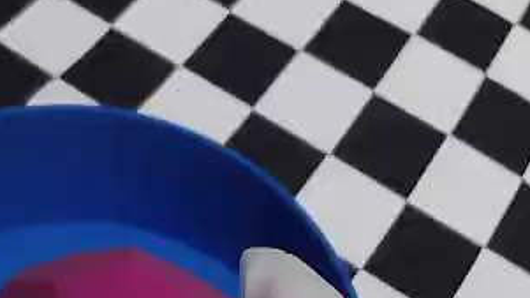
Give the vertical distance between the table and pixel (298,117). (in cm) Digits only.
0.0
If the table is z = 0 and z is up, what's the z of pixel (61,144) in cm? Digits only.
3.2
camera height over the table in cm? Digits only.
18.0
